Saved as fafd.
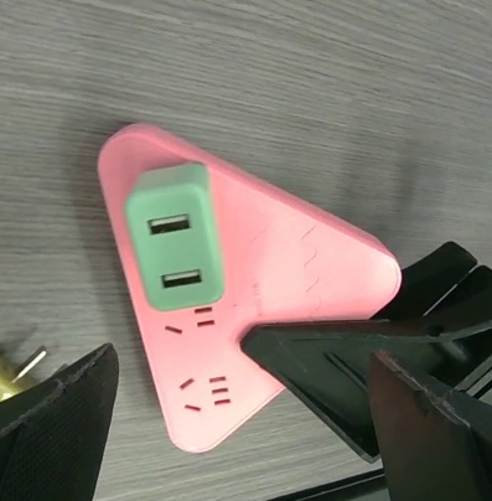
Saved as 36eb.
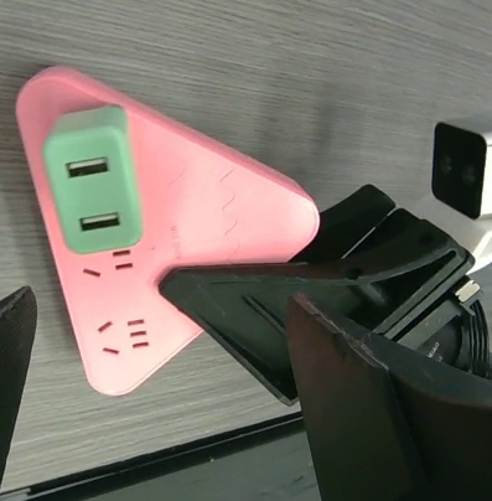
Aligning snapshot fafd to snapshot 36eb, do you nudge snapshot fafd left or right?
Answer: Left.
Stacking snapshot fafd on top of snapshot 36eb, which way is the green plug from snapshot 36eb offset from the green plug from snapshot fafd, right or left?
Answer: Left.
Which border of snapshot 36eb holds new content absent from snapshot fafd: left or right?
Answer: Right.
